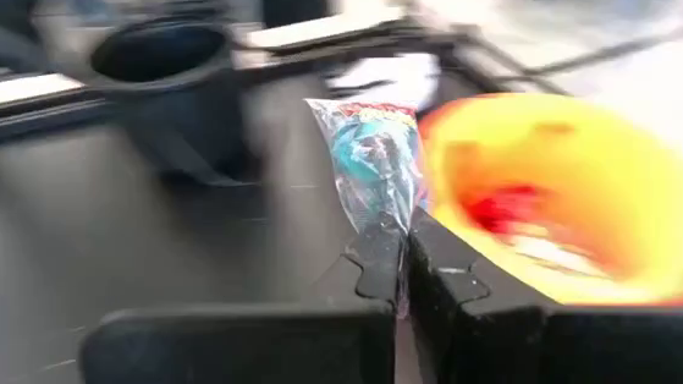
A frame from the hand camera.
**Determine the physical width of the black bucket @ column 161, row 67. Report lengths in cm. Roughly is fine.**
roughly 11 cm

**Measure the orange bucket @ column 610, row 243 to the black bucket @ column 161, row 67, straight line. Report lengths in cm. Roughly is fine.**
Somewhere around 50 cm.

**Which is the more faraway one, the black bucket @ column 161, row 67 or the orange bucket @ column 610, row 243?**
the black bucket

